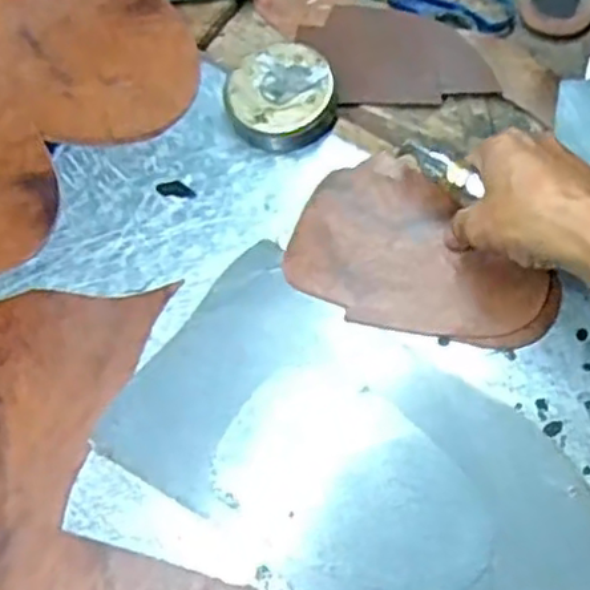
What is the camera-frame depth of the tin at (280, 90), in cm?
60.2
